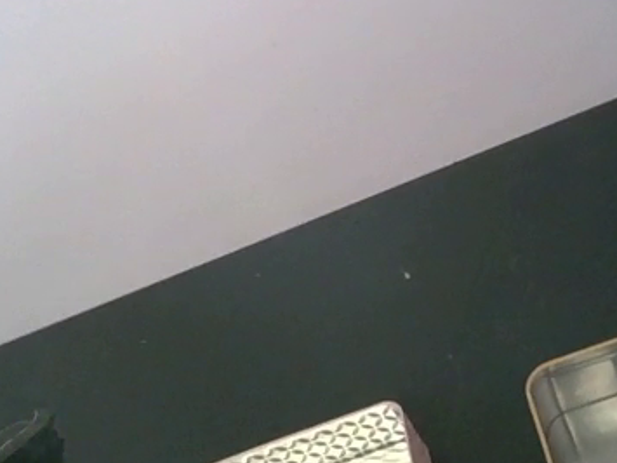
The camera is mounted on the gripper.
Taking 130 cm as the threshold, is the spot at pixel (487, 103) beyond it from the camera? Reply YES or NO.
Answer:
NO.
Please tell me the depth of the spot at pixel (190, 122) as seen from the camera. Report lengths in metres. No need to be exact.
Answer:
Roughly 0.71 m.
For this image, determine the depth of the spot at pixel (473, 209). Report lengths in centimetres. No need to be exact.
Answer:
Roughly 64 cm.
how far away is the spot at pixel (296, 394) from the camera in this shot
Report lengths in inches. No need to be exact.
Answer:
Roughly 22 in.
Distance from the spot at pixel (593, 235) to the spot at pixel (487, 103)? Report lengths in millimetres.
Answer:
Roughly 215 mm.
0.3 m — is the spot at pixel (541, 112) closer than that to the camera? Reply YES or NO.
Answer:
NO.
